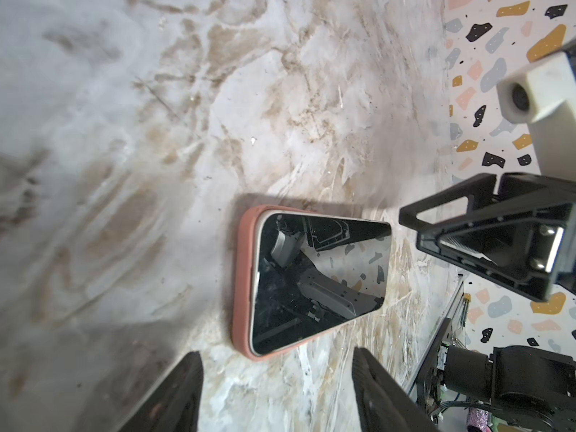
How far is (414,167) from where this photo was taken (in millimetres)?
357

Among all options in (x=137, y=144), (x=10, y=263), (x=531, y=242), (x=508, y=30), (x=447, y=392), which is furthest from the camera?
(x=508, y=30)

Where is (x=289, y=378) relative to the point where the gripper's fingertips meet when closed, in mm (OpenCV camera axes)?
(5, 40, 57)

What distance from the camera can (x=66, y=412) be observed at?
0.237 feet

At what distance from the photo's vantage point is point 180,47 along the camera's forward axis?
10.8 cm

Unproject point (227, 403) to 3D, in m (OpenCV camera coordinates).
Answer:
(-0.030, 0.087, 0.115)

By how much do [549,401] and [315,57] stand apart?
0.440 m

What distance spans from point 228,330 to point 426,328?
1.216 feet

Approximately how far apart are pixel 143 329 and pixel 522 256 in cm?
22.2

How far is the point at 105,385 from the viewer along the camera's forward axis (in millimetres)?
80

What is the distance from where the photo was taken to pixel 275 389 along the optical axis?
14.0cm

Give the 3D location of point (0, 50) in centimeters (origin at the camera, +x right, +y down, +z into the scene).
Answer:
(-8.2, -4.4, 6.8)

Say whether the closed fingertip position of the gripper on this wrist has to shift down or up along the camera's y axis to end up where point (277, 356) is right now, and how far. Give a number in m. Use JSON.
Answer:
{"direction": "down", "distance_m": 0.023}

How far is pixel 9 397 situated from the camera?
6.4 cm

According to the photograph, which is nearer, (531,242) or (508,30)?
(531,242)

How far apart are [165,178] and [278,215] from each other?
0.054 metres

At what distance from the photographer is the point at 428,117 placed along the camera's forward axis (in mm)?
428

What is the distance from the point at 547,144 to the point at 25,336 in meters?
0.286

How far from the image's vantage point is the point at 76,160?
0.258ft

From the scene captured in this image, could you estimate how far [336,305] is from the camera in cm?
15.4

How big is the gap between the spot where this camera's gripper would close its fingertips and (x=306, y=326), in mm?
51

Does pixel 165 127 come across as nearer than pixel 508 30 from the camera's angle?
Yes

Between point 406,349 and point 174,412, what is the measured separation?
32.6 cm

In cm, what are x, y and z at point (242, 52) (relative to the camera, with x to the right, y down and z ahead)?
(-2.5, -8.2, 13.4)

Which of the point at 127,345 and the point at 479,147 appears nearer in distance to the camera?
the point at 127,345

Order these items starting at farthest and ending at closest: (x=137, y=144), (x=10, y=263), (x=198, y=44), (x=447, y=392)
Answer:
(x=447, y=392), (x=198, y=44), (x=137, y=144), (x=10, y=263)

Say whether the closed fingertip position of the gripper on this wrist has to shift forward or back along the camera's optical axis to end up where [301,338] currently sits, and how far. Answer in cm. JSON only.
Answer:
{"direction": "forward", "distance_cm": 4.4}
